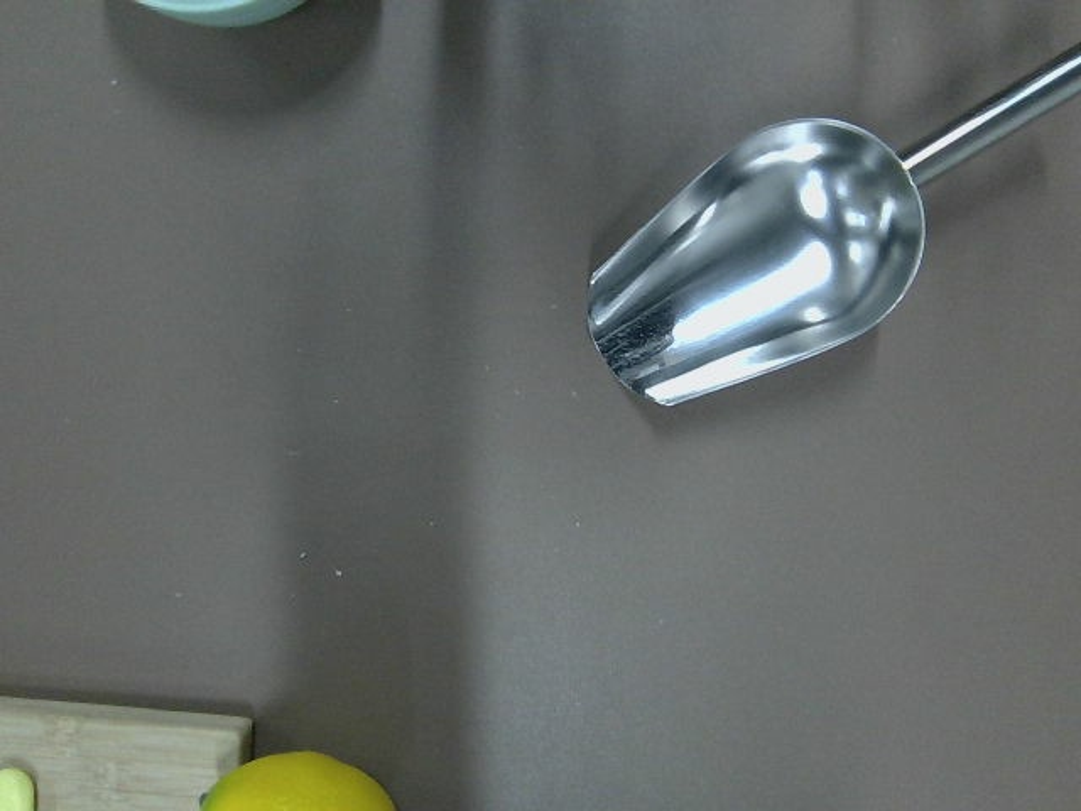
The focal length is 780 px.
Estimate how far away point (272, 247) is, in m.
0.373
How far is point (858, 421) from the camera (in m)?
0.365
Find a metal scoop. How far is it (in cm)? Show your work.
Location: (789, 249)
Opposite edges: (806, 120), (887, 313)
Apparent size = sqrt((887 - 806)**2 + (313 - 120)**2) = 209 px
True size ~ 9.0 cm
Distance from the camera = focal length * true size / apparent size = 780 * 9.0 / 209 = 33.6 cm
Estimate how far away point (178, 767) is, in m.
0.358
